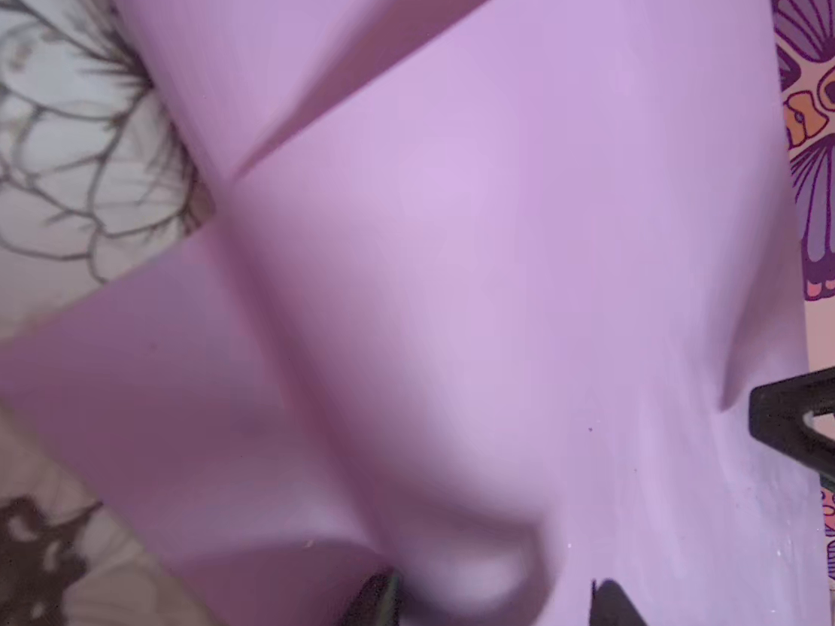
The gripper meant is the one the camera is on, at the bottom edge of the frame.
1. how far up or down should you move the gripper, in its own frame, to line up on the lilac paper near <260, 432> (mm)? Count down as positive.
-36
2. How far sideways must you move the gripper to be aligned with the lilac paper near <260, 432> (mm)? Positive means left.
+36
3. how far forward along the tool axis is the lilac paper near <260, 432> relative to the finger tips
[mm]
5
